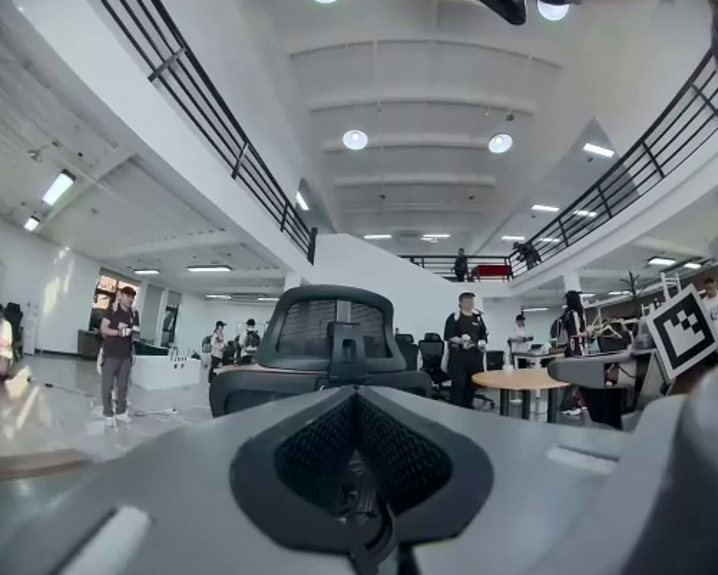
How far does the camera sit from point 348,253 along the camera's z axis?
4935 mm

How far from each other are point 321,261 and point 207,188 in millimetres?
3322

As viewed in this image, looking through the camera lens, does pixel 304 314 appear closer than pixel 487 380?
Yes

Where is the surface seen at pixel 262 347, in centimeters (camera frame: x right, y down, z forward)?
(-19.1, 12.1, 40.0)

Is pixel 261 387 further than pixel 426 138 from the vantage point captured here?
No

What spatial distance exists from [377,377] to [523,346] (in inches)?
190.04

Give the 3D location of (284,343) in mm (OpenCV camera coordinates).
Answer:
(-152, 115, 421)

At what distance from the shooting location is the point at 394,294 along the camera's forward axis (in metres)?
4.547

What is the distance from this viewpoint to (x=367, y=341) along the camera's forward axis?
0.474 metres

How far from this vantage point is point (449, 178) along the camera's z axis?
591.0 cm

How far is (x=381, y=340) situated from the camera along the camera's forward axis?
19.33 inches

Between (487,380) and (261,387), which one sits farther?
(487,380)

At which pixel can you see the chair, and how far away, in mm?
(334, 337), 384 mm

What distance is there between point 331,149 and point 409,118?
212.8 cm

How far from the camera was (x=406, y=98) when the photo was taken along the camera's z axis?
3.611m

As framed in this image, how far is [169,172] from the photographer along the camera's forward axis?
1.287 meters

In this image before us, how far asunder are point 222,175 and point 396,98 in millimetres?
4018

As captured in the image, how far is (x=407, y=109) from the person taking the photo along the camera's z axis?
3955 mm
